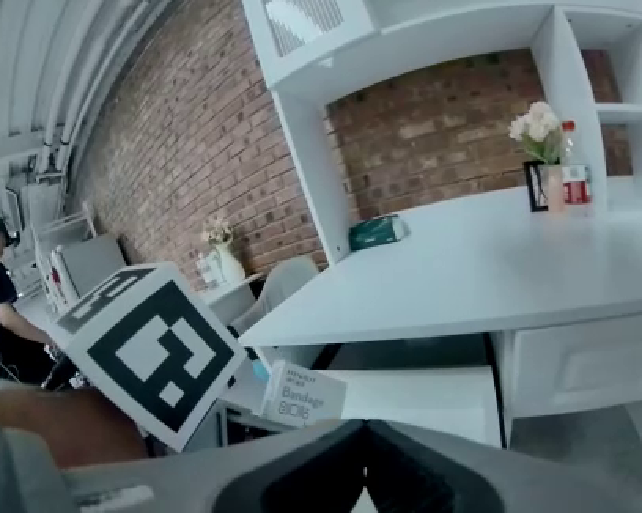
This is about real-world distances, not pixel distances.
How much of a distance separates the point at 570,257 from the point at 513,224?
30.2 cm

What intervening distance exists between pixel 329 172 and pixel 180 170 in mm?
1027

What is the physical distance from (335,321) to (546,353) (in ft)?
0.857

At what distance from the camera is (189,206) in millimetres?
1355

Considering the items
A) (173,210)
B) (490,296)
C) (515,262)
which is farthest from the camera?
(173,210)

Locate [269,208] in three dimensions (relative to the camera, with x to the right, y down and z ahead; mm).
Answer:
(-236, -222, 1107)

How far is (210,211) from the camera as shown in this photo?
128.9cm

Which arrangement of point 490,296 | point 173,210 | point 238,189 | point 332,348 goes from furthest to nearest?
1. point 173,210
2. point 238,189
3. point 332,348
4. point 490,296

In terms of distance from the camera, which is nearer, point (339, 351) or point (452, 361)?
point (452, 361)

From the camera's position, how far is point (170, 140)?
127.7cm

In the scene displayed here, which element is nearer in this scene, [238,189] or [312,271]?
[312,271]

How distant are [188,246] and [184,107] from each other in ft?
2.637

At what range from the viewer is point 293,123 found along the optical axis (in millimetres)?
641

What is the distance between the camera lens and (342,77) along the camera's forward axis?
2.056ft

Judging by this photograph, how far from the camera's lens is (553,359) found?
0.159 metres

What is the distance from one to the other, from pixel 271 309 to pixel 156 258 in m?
1.289

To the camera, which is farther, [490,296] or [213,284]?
[213,284]

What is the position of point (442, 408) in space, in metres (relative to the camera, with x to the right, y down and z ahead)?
(0.188, 0.239, 0.291)

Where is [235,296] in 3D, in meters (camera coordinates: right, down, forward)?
(-0.395, 0.175, 1.065)

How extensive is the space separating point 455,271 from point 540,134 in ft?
1.464

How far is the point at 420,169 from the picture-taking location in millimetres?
763

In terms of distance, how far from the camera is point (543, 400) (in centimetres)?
17.1

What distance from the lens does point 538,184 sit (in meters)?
0.517
